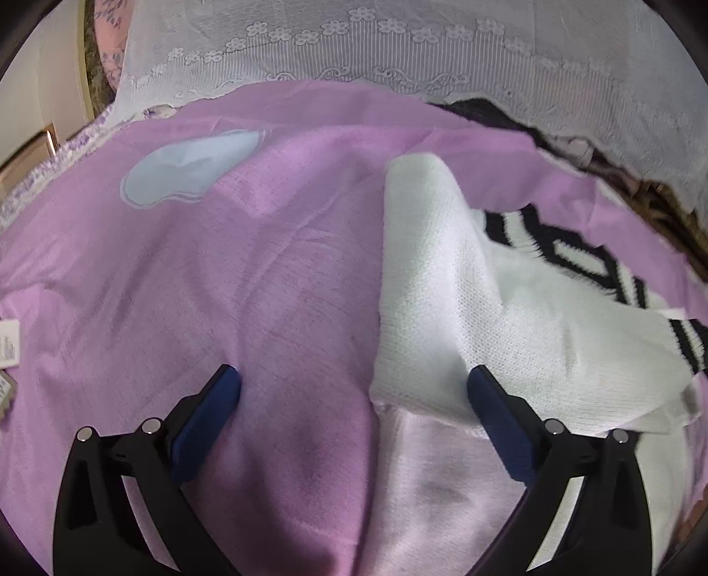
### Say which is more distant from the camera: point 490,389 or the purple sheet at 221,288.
the purple sheet at 221,288

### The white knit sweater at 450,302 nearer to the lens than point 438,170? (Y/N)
Y

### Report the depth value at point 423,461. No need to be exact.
9 cm

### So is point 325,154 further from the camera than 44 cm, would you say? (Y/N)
N

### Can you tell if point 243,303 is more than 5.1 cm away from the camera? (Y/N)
Y

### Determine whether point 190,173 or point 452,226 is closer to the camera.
point 452,226

